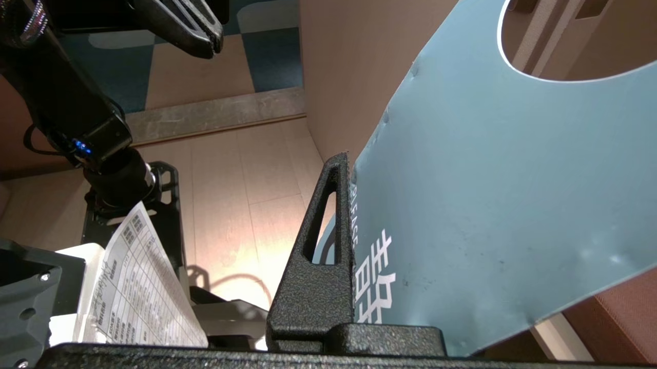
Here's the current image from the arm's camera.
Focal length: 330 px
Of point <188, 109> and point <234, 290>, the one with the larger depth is point <188, 109>.
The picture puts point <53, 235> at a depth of 1.2m.
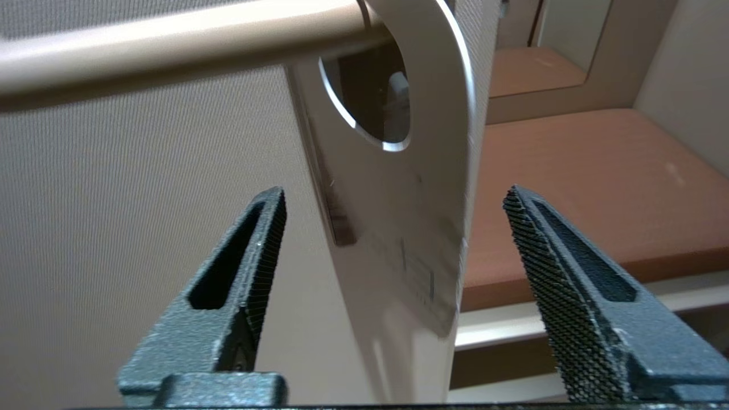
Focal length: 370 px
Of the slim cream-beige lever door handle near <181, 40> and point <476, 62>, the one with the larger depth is point <476, 62>.
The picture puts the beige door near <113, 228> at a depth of 0.2m.
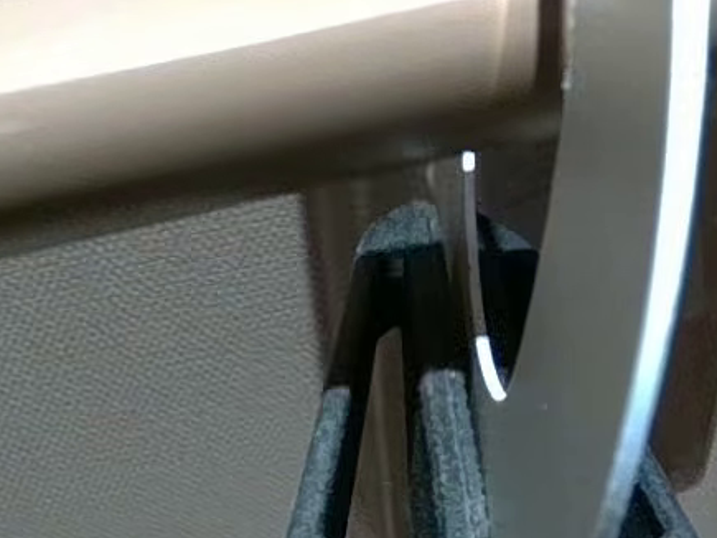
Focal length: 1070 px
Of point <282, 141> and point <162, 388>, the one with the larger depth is point <162, 388>.
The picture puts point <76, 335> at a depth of 0.2m.
